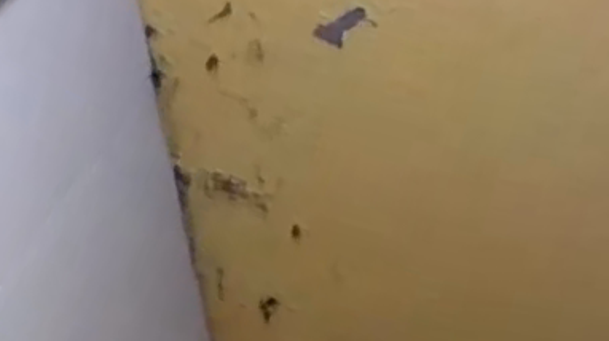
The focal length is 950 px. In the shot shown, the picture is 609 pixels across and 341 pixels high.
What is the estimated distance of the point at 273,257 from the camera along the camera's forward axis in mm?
1045

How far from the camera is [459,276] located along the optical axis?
3.227ft

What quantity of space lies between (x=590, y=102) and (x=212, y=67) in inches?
13.01

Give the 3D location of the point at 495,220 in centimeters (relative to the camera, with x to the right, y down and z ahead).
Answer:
(18.0, 4.7, 90.3)

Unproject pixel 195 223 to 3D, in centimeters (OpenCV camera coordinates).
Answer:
(-11.8, 5.7, 103.7)

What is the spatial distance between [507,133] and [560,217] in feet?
0.336

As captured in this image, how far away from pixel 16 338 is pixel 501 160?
588 millimetres

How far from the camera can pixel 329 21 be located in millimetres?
783

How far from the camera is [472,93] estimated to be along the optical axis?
0.801 meters

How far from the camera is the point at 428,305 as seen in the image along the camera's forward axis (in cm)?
103.3

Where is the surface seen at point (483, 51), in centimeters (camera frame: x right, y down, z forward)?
(14.8, -9.8, 78.0)

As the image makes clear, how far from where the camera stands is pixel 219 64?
0.857 m

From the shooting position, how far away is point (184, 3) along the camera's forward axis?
2.748 ft

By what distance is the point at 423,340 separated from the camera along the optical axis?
3.514 ft

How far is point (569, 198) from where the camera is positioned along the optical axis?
83.0 centimetres
